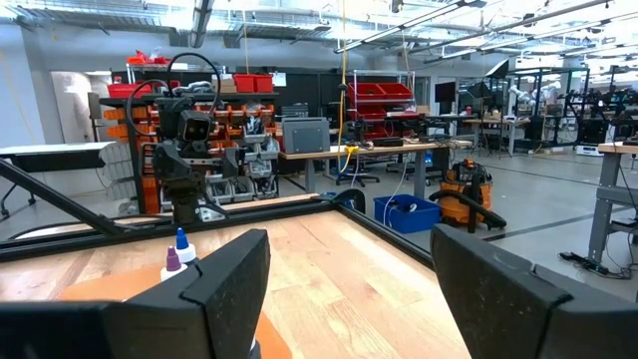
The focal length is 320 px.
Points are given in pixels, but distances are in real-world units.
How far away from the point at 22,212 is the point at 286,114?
10.207 feet

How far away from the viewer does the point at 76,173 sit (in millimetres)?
3629

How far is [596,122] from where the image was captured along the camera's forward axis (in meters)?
4.822

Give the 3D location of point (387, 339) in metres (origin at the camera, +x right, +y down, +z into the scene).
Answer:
(0.077, 0.185, 0.372)

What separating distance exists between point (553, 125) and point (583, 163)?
2.478 feet

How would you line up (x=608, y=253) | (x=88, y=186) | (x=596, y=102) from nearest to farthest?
(x=608, y=253) → (x=88, y=186) → (x=596, y=102)

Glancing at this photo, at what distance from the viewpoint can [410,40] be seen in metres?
5.340

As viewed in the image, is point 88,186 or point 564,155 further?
point 564,155

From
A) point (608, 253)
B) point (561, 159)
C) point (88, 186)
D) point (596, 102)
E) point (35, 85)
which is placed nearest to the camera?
point (608, 253)

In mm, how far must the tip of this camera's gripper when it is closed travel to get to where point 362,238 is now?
564

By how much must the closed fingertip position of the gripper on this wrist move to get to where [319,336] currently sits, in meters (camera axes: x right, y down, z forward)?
(-0.013, 0.167, 0.271)

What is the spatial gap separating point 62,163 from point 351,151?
11.085 ft

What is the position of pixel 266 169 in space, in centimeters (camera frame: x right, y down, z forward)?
(-39.9, -8.5, 234.1)

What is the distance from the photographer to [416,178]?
10.242ft

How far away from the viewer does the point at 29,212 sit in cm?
343.0

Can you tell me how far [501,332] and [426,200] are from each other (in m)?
2.982

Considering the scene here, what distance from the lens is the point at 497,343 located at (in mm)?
73

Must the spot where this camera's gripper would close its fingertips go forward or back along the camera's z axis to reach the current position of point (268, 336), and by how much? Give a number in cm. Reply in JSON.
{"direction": "forward", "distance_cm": 27.3}

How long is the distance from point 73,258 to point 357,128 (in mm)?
2583

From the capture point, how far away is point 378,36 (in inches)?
202.49

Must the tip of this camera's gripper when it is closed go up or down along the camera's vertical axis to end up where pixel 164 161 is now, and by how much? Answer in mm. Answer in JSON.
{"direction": "up", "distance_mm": 50}

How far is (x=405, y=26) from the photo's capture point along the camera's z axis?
16.330 feet

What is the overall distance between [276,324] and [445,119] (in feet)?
12.980

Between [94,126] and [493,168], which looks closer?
[94,126]

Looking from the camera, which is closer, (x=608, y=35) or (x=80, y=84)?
(x=80, y=84)

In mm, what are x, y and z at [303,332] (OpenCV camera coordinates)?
(-22, 185, 389)

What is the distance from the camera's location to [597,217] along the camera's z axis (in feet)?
7.330
